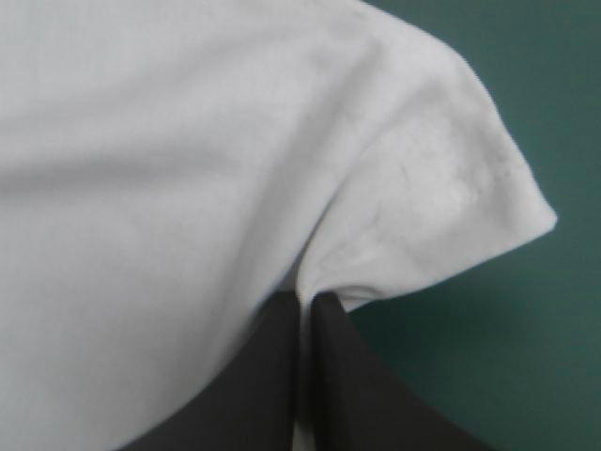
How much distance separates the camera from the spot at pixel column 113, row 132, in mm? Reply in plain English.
Relative to the camera, the spot at pixel column 113, row 132 sits at a depth of 111 millimetres.

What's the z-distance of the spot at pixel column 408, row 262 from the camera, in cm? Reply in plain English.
Along the camera's viewing axis, the spot at pixel column 408, row 262 is 11.1 centimetres out.

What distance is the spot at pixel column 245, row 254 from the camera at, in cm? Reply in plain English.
The estimated depth of the spot at pixel column 245, row 254 from the camera is 11.5 centimetres.

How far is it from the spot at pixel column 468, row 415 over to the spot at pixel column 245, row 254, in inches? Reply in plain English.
The spot at pixel column 245, row 254 lies at a distance from the spot at pixel column 468, row 415 of about 2.7 inches.

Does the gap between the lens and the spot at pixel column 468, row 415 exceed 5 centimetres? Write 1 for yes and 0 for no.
1

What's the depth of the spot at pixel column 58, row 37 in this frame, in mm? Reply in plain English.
The z-distance from the camera to the spot at pixel column 58, row 37 is 111 millimetres.

